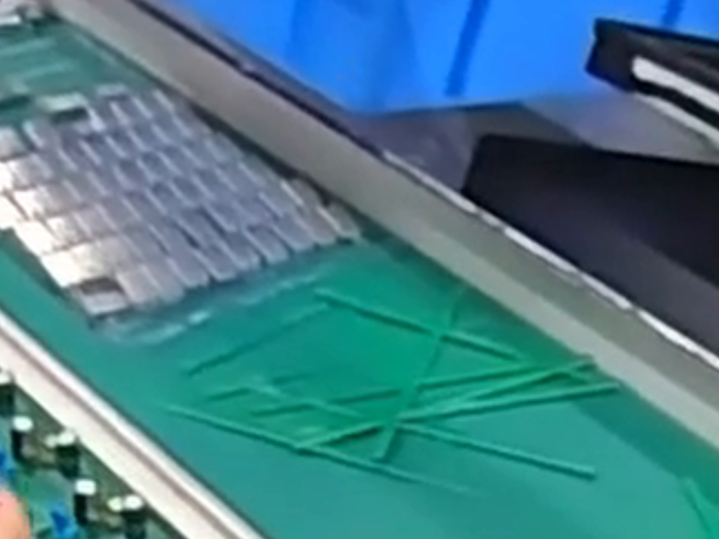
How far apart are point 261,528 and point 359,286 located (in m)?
0.178

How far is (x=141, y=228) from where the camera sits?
841 millimetres

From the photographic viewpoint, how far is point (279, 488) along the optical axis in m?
0.686

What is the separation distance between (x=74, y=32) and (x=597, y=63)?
0.352 m

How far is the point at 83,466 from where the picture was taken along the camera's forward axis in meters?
0.692

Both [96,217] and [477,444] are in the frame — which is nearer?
[477,444]

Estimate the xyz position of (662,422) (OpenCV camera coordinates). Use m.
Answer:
(0.132, 0.067, 0.736)

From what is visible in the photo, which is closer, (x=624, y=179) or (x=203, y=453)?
(x=203, y=453)

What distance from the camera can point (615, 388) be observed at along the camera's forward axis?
2.465 ft

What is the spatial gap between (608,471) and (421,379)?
0.318 ft

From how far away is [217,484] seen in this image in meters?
0.686

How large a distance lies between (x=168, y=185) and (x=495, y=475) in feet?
0.863

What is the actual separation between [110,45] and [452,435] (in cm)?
38.2

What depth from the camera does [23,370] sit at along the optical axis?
2.435 ft

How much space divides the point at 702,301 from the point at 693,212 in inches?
1.79

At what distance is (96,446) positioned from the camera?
70.1 cm

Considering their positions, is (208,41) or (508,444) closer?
(508,444)

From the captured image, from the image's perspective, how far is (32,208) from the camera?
84.5 centimetres

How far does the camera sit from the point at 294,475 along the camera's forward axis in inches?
27.32

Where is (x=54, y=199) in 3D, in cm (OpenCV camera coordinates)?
(-15.0, -3.4, 85.4)

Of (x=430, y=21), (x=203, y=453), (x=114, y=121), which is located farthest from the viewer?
(x=114, y=121)

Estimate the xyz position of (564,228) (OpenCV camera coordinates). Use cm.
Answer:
(10.5, -2.1, 87.2)

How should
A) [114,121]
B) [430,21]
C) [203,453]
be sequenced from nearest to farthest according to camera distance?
[203,453] < [430,21] < [114,121]
